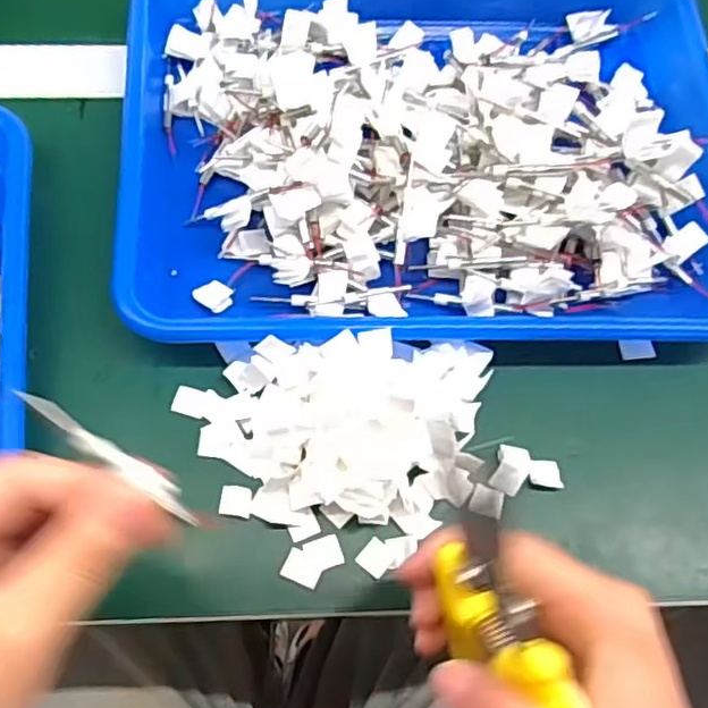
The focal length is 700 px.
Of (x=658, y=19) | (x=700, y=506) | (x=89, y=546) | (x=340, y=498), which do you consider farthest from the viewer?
(x=658, y=19)

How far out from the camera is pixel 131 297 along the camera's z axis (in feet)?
1.083

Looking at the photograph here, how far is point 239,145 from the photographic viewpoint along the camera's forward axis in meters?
0.375

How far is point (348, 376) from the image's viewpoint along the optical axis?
33.2cm

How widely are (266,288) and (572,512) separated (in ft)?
0.613

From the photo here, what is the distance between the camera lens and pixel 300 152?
1.150ft

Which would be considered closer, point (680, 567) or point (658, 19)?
point (680, 567)

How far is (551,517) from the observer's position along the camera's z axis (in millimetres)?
343

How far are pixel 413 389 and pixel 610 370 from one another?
110mm

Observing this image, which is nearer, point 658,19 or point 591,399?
point 591,399

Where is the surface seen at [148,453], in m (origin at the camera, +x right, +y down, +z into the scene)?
(-0.101, 0.048, 0.323)

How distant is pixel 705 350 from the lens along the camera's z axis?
1.297 feet

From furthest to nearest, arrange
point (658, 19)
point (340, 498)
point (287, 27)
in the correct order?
point (658, 19), point (287, 27), point (340, 498)

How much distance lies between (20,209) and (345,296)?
6.72 inches

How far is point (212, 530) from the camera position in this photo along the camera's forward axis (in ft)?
1.029

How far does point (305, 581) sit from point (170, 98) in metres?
0.280

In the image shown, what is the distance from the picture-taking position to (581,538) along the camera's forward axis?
0.342m

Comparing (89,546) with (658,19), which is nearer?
(89,546)

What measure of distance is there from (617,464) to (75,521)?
26.9cm

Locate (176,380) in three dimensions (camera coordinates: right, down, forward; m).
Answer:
(-0.091, 0.014, 0.342)

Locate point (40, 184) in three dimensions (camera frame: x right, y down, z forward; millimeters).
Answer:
(-177, -94, 380)

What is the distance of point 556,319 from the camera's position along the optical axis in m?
0.381

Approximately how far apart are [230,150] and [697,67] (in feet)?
0.904
